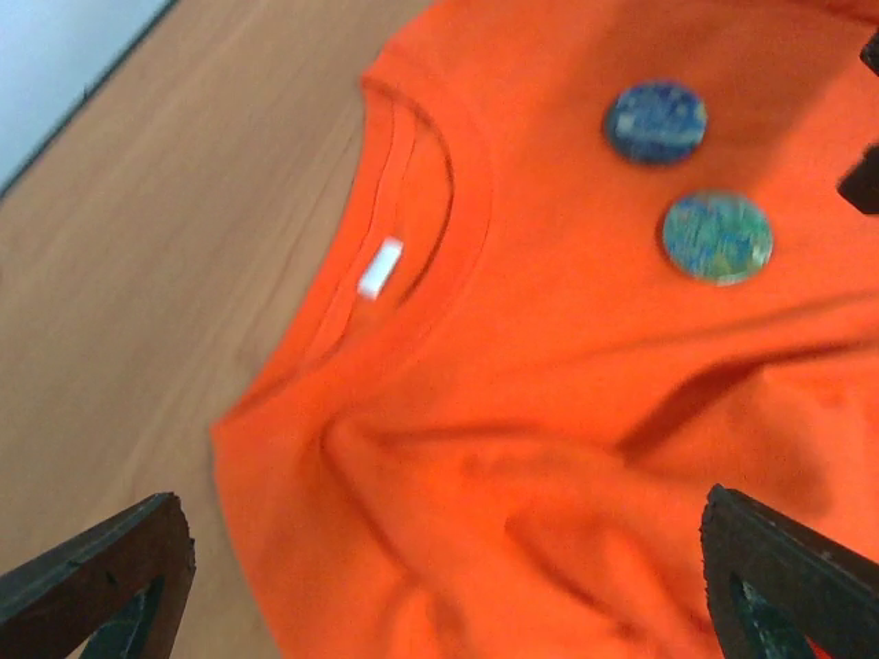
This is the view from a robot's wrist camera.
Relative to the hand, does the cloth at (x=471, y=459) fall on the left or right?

Right.

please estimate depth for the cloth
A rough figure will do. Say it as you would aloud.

Twenty-one centimetres.

